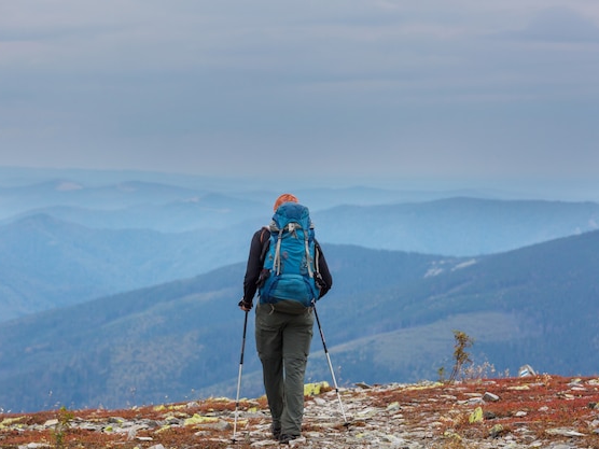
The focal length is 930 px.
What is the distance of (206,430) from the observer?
1809 centimetres

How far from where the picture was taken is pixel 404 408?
19952mm

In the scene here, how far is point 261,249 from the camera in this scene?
52.7 ft

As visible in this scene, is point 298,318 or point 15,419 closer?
point 298,318

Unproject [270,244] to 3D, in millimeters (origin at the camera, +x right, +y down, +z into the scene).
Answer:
(-493, 354, 16042)

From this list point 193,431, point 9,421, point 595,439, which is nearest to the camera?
point 595,439

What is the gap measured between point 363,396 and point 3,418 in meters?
8.76

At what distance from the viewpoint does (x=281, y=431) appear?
54.6 ft

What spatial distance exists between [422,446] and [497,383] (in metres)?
8.40

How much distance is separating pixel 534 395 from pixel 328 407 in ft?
15.0

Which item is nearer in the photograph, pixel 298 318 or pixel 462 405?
pixel 298 318

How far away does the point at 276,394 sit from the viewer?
673 inches

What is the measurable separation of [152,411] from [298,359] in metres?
7.60

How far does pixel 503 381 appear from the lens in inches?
938

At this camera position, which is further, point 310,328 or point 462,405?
point 462,405

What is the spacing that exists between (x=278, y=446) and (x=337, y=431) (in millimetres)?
1736

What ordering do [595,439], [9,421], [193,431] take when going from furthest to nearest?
[9,421] > [193,431] > [595,439]

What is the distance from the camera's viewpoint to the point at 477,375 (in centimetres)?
2649

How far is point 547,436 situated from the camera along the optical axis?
15.1 meters

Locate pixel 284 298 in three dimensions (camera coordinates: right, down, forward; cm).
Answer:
(-25, 127, 1587)

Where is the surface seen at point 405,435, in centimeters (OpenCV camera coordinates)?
(190, 378, 1665)

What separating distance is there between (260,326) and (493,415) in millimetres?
4792

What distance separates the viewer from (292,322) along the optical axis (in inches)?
647
